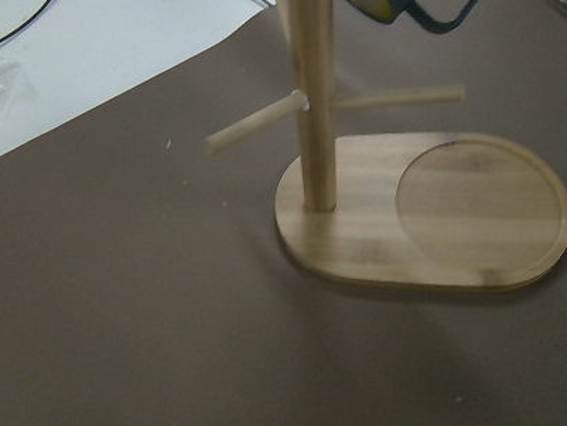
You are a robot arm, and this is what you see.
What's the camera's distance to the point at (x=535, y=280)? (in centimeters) 45.4cm
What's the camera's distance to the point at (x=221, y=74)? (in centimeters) 58.1cm
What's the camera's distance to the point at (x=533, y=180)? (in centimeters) 49.0cm
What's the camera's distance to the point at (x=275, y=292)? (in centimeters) 46.4cm
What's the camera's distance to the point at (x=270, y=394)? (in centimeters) 42.6cm
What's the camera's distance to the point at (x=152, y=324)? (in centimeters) 45.8cm
